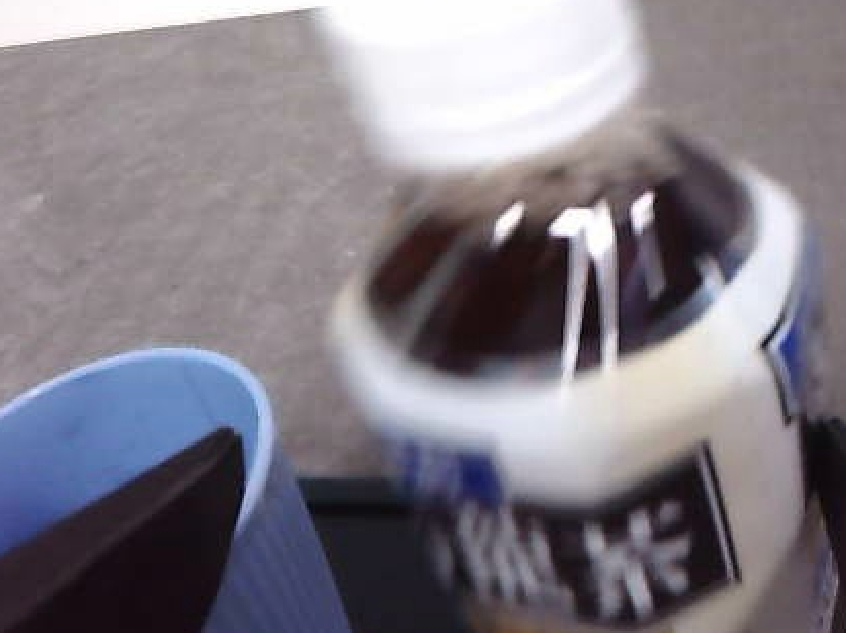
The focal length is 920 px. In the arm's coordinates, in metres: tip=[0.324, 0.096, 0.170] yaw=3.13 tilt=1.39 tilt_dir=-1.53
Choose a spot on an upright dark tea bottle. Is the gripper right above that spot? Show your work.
Upright dark tea bottle: at (574, 361)
Spot straight below the gripper: (535, 454)
Offset right in the picture: about 0.011 m
Offset up in the picture: about -0.016 m (measured in the arm's xy plane; from this camera angle, the point appears above the landing spot)
Picture right, in the arm's axes = (cos(yaw), sin(yaw)) = (cos(3.13), sin(3.13)) = (-1.000, 0.012)
Picture up, in the arm's axes = (-sin(yaw), cos(yaw)) = (-0.012, -1.000)
Move = offset right * picture right + offset up * picture up = 0.011 * (-1.000, 0.012) + (-0.016) * (-0.012, -1.000) = (-0.011, 0.016) m
New position = tip + move = (0.324, 0.096) + (-0.011, 0.016) = (0.313, 0.112) m
Length of the move = sqrt((-0.011)^2 + 0.016^2) = 0.019 m
Lined up (within 0.02 m)? 0.019 < 0.02, so yes
